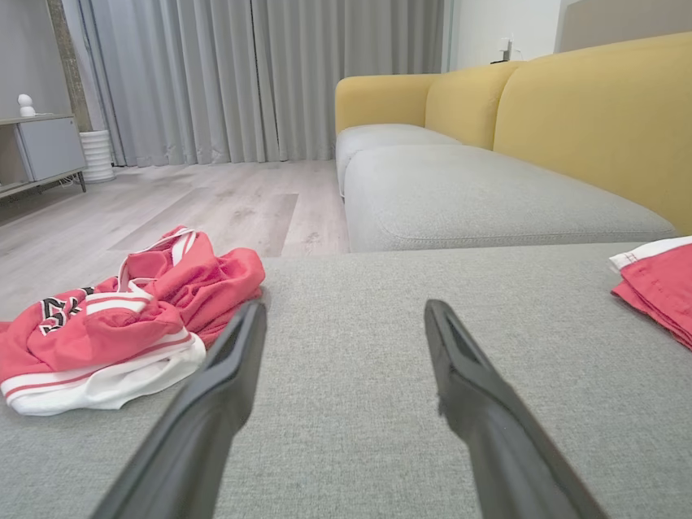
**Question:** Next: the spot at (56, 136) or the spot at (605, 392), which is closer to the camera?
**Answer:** spot at (605, 392)

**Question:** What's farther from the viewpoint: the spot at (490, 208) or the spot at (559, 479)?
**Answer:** spot at (490, 208)

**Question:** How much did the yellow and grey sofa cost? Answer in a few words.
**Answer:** Can't tell from the photo.

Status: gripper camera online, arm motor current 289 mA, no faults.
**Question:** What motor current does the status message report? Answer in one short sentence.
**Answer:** The reported arm motor current is 289 mA.

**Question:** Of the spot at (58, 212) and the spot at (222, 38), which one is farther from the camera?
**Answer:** spot at (222, 38)

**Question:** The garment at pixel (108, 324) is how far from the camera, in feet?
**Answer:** 0.8

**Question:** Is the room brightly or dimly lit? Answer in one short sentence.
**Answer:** The room is brightly and fairly evenly lit.

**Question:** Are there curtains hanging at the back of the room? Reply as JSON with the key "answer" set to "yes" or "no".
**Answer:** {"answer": "yes"}

